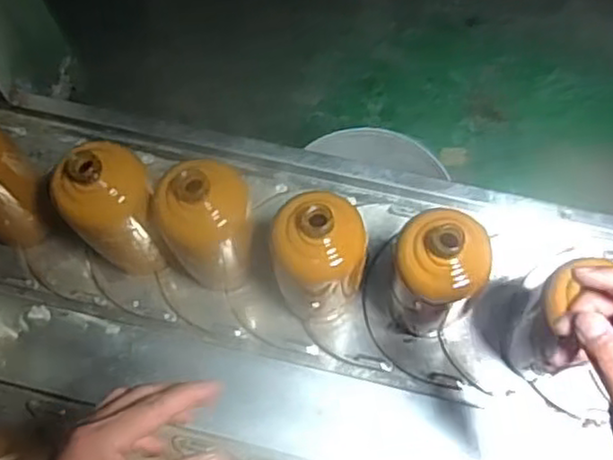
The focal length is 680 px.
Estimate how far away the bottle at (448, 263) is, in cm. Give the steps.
Endpoints: (438, 208), (438, 329)
True span ≈ 11.1 cm
Apparent span = 329 - 208 = 121 px
Distance = focal length × true span / apparent span = 680 × 11.1 / 121 = 62.4 cm
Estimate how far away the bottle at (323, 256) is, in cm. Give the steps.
Endpoints: (320, 191), (320, 322)
True span ≈ 12.2 cm
Apparent span = 322 - 191 = 131 px
Distance = focal length × true span / apparent span = 680 × 12.2 / 131 = 63.3 cm
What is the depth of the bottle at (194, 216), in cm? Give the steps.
Endpoints: (204, 159), (204, 286)
True span ≈ 12.0 cm
Apparent span = 286 - 159 = 127 px
Distance = focal length × true span / apparent span = 680 × 12.0 / 127 = 64.3 cm
